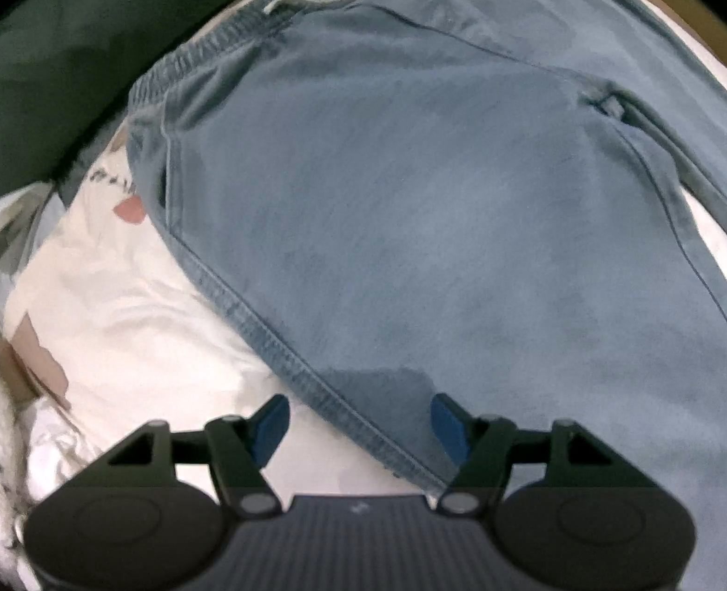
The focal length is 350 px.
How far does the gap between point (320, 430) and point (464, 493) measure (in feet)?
0.432

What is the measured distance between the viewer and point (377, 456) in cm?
16.8

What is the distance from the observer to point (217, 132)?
0.211 metres

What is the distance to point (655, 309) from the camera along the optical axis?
155mm

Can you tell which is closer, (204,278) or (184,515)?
(184,515)

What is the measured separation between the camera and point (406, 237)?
0.183m

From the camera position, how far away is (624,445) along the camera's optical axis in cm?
14.4

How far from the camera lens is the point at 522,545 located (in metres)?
0.043

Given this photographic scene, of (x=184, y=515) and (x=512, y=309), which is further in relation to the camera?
(x=512, y=309)

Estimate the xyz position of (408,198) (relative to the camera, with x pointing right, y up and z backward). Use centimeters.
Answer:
(2.5, 5.4, -18.6)

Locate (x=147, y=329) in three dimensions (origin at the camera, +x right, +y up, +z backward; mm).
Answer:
(-139, -20, -192)

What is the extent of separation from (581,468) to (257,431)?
93mm

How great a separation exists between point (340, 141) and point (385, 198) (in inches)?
1.91

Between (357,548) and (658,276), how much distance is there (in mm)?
221

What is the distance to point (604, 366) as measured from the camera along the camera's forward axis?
6.19 inches

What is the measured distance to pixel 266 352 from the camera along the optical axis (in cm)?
18.1

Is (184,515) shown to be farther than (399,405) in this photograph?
No

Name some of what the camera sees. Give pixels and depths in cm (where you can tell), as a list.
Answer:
- cream patterned sheet [121, 308]: 19.7 cm
- dark green cover [61, 62]
